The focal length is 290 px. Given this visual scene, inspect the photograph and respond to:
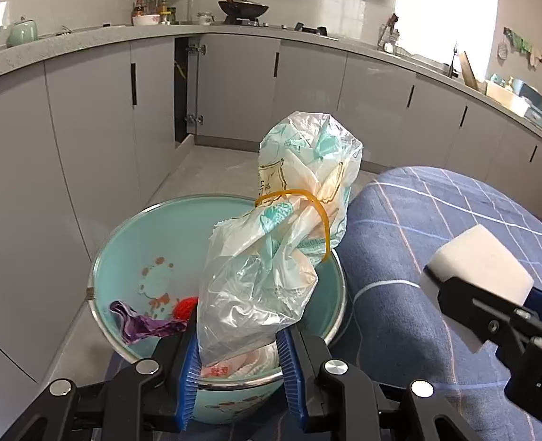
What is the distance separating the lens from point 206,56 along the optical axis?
146.2cm

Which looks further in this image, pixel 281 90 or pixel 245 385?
pixel 281 90

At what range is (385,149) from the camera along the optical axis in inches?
69.14

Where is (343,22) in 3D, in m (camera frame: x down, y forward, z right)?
(-1.446, 1.743, 0.565)

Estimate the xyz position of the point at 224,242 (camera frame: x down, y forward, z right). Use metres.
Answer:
(0.008, 0.104, -0.017)

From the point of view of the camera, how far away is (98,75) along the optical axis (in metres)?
0.606

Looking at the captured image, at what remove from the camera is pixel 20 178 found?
16.34 inches

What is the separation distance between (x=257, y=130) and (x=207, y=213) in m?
1.513

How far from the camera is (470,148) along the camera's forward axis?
165.6 centimetres

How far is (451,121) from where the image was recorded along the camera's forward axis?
1568mm

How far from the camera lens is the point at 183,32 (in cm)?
107.2

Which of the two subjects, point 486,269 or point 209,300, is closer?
point 209,300

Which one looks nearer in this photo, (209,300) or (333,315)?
(209,300)

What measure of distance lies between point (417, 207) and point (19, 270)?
2.391ft

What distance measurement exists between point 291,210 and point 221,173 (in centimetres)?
151.2

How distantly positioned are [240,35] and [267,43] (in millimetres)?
155

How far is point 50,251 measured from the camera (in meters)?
0.547
